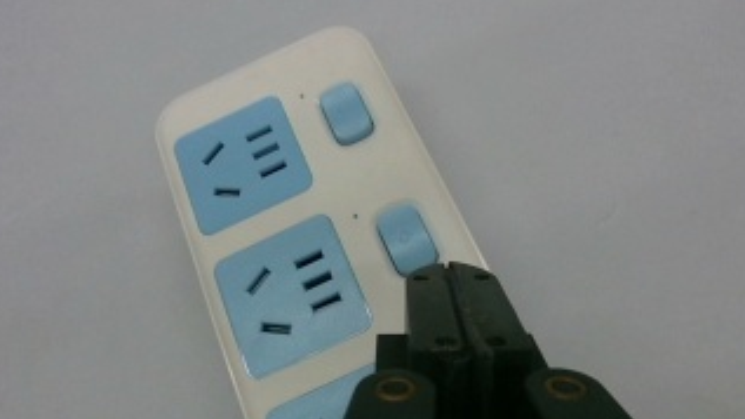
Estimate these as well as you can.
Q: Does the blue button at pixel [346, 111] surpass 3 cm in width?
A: no
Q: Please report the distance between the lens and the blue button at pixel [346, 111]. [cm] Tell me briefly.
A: Depth: 14 cm.
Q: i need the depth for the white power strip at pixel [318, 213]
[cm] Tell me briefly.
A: The depth is 14 cm.
